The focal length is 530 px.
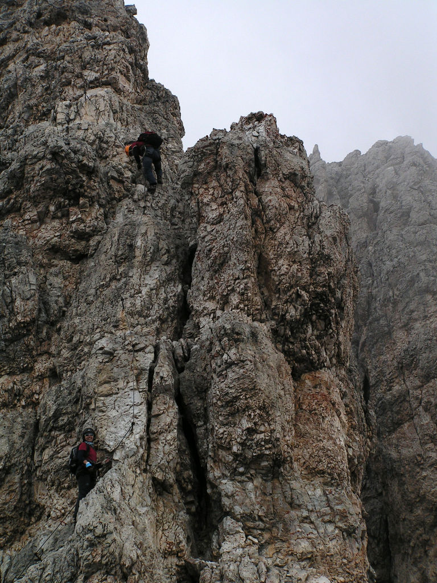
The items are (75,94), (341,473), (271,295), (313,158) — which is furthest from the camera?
(313,158)

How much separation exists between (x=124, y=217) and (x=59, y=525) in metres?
10.7

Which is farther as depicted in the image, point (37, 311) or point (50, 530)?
point (37, 311)

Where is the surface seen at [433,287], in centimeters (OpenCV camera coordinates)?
(1236, -25, 3030)

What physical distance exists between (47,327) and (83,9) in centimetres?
1850

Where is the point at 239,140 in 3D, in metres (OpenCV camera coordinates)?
(0.78, -5.65, 19.69)

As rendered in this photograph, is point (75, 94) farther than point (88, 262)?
Yes

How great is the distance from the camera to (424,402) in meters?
26.5

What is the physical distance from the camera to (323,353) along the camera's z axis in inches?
648

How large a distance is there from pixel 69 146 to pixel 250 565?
1550 cm

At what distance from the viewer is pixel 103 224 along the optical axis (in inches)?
770

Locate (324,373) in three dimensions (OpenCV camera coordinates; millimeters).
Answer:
(3256, 2505, 16156)

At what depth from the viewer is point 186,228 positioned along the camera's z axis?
2022cm

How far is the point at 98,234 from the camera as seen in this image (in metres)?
19.4

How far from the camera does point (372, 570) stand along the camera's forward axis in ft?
48.5

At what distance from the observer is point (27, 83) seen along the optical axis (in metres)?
24.8

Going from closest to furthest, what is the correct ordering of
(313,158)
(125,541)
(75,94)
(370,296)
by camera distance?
(125,541) < (75,94) < (370,296) < (313,158)

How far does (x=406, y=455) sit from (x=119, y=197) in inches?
720

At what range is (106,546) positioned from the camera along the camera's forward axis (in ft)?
38.3

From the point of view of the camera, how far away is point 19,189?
20125 mm

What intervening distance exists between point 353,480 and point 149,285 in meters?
8.95

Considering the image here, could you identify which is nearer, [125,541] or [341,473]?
[125,541]

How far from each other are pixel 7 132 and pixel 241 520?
758 inches
